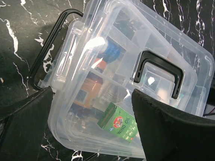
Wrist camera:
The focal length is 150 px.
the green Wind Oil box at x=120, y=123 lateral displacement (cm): right 3.6
